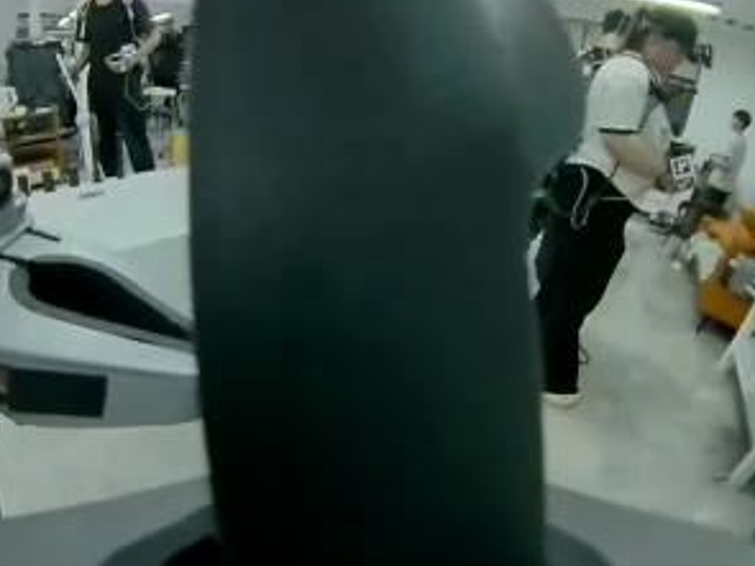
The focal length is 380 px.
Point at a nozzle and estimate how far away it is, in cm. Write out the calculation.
Location: (367, 293)
Endpoints: (192, 263), (527, 280)
Span in the image = sqrt((527 - 192)**2 + (280 - 263)**2) = 335 px
Actual span ~ 5.6 cm
Depth = focal length * actual span / span in the image = 380 * 5.6 / 335 = 6.4 cm
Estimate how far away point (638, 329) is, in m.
2.055
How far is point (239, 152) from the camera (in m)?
0.061
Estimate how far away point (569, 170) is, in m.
1.221
